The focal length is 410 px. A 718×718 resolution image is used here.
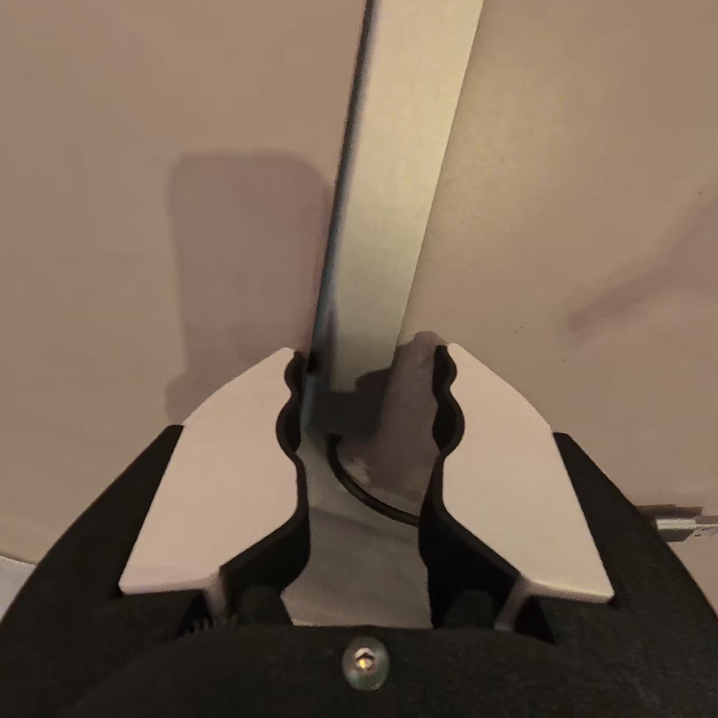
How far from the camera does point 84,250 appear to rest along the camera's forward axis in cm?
13.5

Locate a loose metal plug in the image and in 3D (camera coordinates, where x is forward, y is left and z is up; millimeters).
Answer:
(688, 527), at (161, -137, -70)

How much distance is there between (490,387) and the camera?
0.10 metres

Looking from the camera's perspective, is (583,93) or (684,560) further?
(684,560)

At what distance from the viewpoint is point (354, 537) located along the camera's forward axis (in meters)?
0.18

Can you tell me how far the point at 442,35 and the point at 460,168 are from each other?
3.2 cm

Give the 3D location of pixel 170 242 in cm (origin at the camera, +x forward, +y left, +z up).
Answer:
(13.4, 6.0, 3.7)

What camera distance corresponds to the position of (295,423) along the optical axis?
0.11 m

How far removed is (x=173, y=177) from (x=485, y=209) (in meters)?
0.10

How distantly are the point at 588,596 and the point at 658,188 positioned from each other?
0.12 m

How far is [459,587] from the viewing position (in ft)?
0.23

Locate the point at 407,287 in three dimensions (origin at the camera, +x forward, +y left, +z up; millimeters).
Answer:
(135, -17, 23)

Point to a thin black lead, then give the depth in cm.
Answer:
(369, 496), 16.5 cm

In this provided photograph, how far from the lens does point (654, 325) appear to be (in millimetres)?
138

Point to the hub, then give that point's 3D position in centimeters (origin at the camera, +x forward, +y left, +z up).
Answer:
[402,166], at (12.3, -1.3, 5.7)

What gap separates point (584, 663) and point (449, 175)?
12.0 cm

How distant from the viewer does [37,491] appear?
0.568 ft

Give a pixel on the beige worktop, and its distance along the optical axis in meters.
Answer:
(70,156), 0.125 meters

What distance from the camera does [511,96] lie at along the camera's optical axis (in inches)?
4.57
